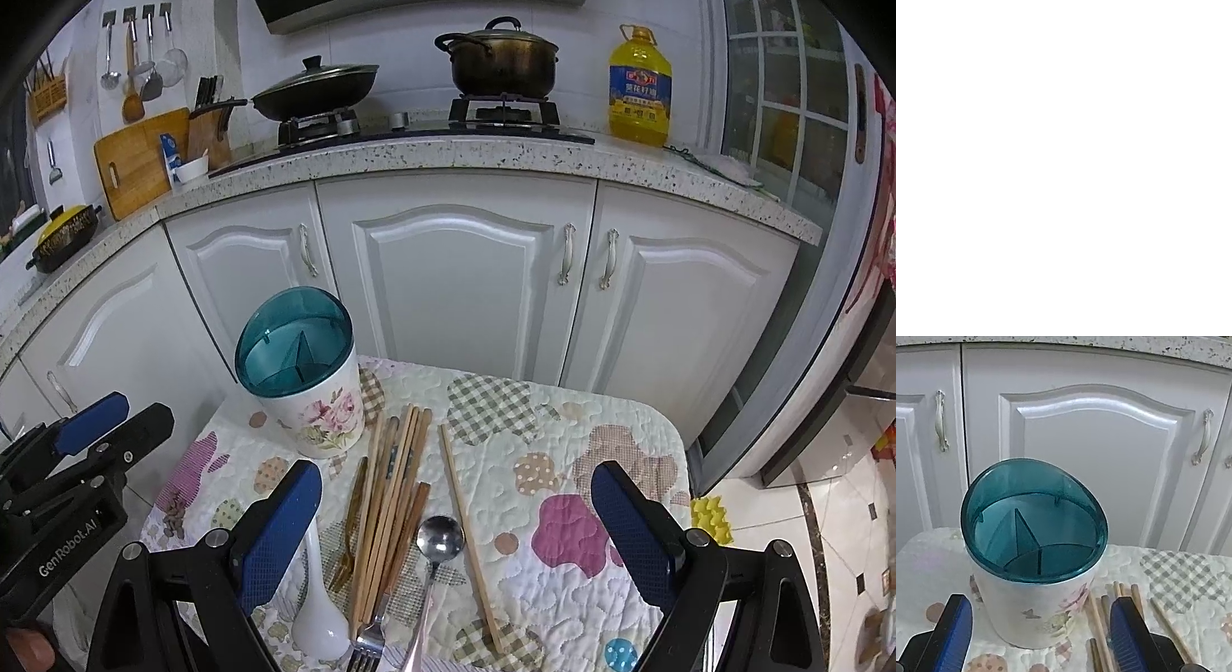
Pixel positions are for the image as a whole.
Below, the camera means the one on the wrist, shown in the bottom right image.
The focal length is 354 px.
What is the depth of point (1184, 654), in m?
0.322
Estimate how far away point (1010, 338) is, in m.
0.448
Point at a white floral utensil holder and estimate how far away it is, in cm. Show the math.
Pixel: (1030, 600)
Edge pixels: (961, 525), (1093, 579)
Size in the image = √((1093 - 961)² + (579 - 525)²) = 143 px
Real size ≈ 11.2 cm
Distance from the camera = focal length × real size / size in the image = 354 × 11.2 / 143 = 27.7 cm
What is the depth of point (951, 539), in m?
0.445
